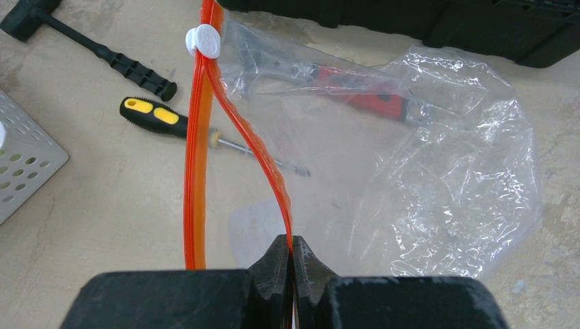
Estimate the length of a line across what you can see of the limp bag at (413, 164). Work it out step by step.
Physical size: about 28.1 cm
Edges: (265, 144), (535, 181)
Apparent size = sqrt((535 - 265)^2 + (181 - 144)^2) = 273 px
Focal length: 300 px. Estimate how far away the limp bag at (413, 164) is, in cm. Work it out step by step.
Depth = focal length * physical size / apparent size = 300 * 28.1 / 273 = 30.9 cm
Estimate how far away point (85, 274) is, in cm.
28.5
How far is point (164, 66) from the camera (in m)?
0.33
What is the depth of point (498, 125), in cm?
31.3
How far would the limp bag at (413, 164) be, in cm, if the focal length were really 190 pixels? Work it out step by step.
Depth = focal length * physical size / apparent size = 190 * 28.1 / 273 = 19.6 cm
